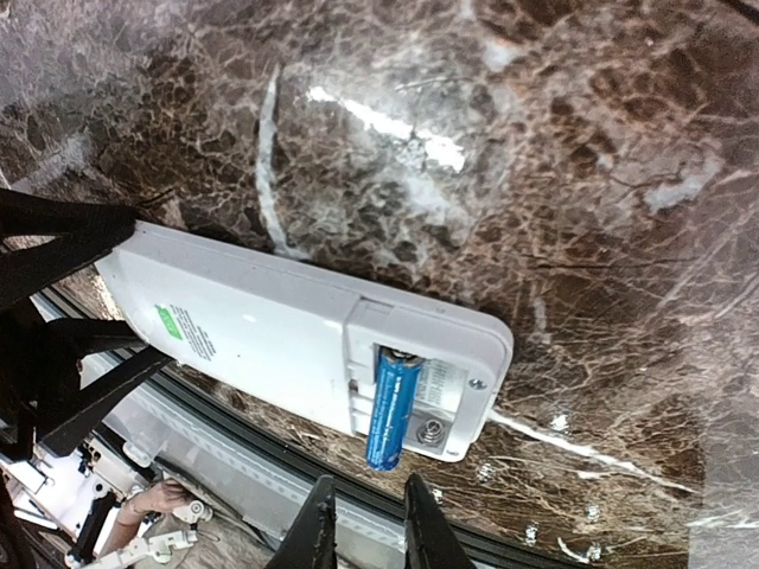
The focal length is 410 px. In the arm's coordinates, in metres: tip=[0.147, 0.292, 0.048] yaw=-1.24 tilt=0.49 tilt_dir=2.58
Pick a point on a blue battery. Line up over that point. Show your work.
Blue battery: at (399, 370)
Spot straight below the gripper: (392, 441)
Gap right in the image ≈ 0.000 m
Gap up in the image ≈ 0.027 m
Image right, in the arm's axes = (cos(yaw), sin(yaw)) = (cos(-1.24), sin(-1.24)) = (0.325, -0.946)
Image up, in the arm's axes = (-sin(yaw), cos(yaw)) = (0.946, 0.325)
Move = gap right × image right + gap up × image up = 0.000 × (0.325, -0.946) + 0.027 × (0.946, 0.325) = (0.026, 0.009) m
Target = tip + move = (0.147, 0.292) + (0.026, 0.009) = (0.173, 0.301) m
Length of the move = √(0.026² + 0.009²) = 0.028 m
Lined up already (within 0.02 m)? 0.028 ≥ 0.02, so no
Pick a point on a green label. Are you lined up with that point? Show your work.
Green label: at (172, 328)
Spot straight below the gripper: (392, 441)
Gap right in the image ≈ -0.077 m
Gap up in the image ≈ 0.009 m
Image right, in the arm's axes = (cos(yaw), sin(yaw)) = (cos(-1.24), sin(-1.24)) = (0.325, -0.946)
Image up, in the arm's axes = (-sin(yaw), cos(yaw)) = (0.946, 0.325)
Move = gap right × image right + gap up × image up = -0.077 × (0.325, -0.946) + 0.009 × (0.946, 0.325) = (-0.017, 0.076) m
Target = tip + move = (0.147, 0.292) + (-0.017, 0.076) = (0.130, 0.368) m
Length of the move = √((-0.017)² + 0.076²) = 0.078 m
Lined up (within 0.02 m)? 0.078 ≥ 0.02, so no
